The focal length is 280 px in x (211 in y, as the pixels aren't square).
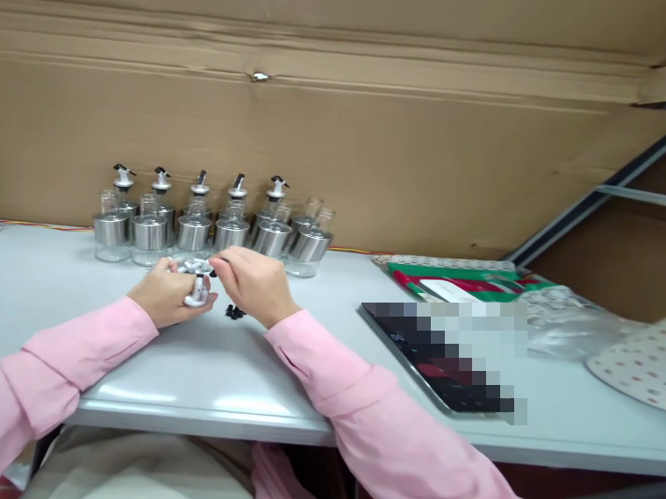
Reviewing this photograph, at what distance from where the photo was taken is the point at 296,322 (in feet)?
0.954

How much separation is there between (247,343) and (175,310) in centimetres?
10.4

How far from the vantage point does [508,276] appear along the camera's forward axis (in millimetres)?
730

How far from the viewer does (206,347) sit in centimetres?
29.0

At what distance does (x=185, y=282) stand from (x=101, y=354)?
0.116 meters

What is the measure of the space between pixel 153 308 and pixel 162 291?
2.5 centimetres

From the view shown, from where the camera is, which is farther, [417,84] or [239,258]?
[417,84]

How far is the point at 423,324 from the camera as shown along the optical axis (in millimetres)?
426

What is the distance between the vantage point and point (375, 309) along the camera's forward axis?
455mm

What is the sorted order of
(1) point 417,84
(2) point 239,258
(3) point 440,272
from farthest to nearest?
(3) point 440,272, (1) point 417,84, (2) point 239,258

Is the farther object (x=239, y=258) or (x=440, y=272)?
(x=440, y=272)

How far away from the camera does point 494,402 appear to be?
38.5 centimetres

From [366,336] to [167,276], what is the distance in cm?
27.6

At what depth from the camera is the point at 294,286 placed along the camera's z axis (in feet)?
1.586

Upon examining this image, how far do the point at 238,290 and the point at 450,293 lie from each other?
0.410 meters

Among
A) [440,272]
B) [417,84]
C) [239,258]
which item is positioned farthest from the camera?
[440,272]

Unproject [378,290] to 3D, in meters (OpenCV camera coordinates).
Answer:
(0.061, 0.086, 0.529)

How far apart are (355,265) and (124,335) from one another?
17.55 inches

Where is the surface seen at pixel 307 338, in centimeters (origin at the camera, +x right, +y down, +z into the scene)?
(-2.5, 11.1, 28.3)

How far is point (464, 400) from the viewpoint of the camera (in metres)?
0.371

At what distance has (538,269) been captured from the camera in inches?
32.76

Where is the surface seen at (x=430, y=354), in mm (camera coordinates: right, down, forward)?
(94, 155, 405)
